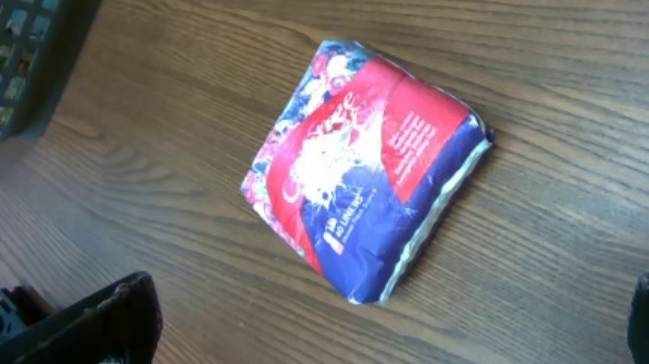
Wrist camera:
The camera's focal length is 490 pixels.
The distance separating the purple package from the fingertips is 19.0 centimetres.
